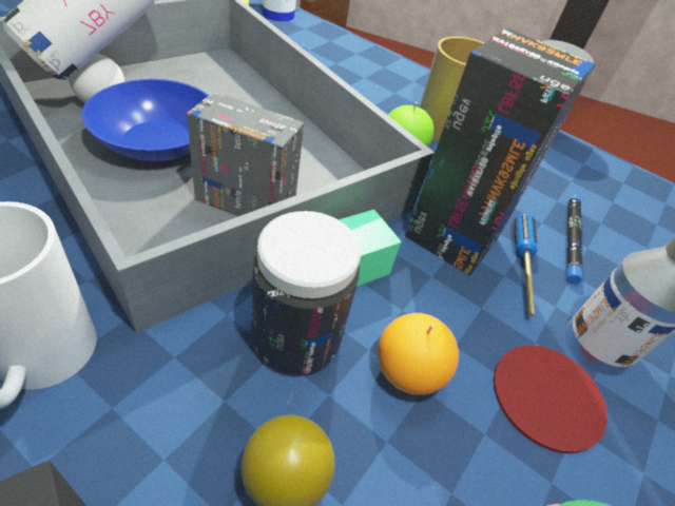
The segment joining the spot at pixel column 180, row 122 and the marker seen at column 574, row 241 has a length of 0.45 m.
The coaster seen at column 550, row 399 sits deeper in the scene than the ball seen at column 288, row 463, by 0.11 m.
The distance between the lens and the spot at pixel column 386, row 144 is 0.50 m.
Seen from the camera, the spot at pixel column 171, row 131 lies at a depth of 0.54 m.
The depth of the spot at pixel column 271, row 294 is 0.30 m.
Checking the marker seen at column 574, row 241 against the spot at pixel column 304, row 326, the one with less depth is the spot at pixel column 304, row 326.
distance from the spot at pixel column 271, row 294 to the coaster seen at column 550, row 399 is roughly 0.24 m
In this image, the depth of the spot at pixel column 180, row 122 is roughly 0.55 m.
